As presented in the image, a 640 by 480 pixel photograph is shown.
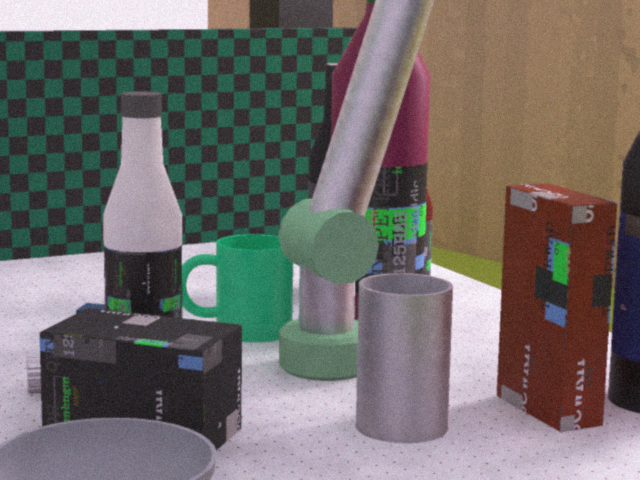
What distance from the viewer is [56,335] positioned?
91.7 cm

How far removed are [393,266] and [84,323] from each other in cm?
34.3

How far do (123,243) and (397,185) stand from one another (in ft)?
0.922

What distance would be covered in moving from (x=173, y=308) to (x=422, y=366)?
21.0 centimetres

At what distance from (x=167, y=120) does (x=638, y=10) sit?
3271 millimetres

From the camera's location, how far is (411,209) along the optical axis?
1.191 m

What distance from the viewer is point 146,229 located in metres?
1.002

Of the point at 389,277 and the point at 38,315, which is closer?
the point at 389,277

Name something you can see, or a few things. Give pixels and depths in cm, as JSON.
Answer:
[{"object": "mug", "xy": [247, 285], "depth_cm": 117.1}, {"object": "box", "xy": [556, 304], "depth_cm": 96.2}]

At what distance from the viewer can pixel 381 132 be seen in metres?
1.067

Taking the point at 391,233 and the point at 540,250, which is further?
the point at 391,233

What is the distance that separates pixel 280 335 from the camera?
3.595 feet

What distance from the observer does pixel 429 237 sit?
134.8 centimetres

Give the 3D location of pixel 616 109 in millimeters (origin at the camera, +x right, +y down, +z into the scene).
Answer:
(1022, -450, 4608)

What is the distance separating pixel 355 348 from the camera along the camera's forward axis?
1.077 m

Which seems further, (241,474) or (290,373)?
(290,373)

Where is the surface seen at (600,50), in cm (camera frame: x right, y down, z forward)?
(97.1, -65.6, 462.7)

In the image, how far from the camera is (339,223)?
1.055 m
